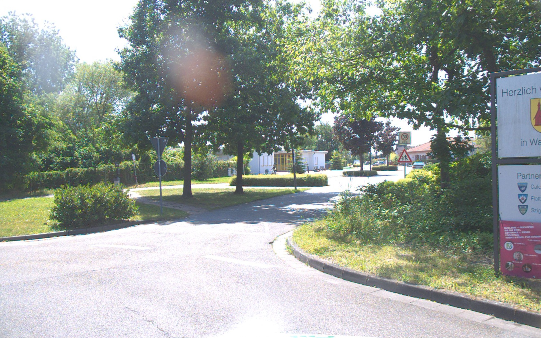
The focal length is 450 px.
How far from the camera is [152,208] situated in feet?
60.8

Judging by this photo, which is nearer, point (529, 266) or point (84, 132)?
point (529, 266)

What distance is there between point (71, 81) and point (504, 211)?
48773 millimetres

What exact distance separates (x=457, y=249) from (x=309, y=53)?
16.7 ft

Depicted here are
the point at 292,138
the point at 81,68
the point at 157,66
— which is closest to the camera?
the point at 157,66

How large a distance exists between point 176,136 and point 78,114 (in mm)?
22615

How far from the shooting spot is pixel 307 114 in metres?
26.6

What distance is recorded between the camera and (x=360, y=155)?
180ft

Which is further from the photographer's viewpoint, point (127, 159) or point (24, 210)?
point (127, 159)

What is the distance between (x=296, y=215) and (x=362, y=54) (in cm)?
614

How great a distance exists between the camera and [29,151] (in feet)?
85.8

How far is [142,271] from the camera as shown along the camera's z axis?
7080mm

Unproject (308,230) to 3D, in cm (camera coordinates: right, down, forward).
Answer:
(79, 146, 1080)

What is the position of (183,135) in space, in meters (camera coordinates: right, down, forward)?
(-4.63, -1.49, 22.97)

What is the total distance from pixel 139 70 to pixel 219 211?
375 inches

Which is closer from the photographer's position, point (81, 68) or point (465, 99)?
point (465, 99)

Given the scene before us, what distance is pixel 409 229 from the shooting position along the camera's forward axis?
28.6 ft

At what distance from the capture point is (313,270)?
7.38m

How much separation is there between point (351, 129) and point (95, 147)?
2792cm

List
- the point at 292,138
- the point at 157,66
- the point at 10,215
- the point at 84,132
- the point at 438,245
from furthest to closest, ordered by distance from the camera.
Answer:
the point at 84,132
the point at 292,138
the point at 157,66
the point at 10,215
the point at 438,245

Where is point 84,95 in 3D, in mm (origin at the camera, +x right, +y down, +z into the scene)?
(-19272, -6891, 46164)

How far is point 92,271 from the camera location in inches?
278

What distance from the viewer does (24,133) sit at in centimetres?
2368
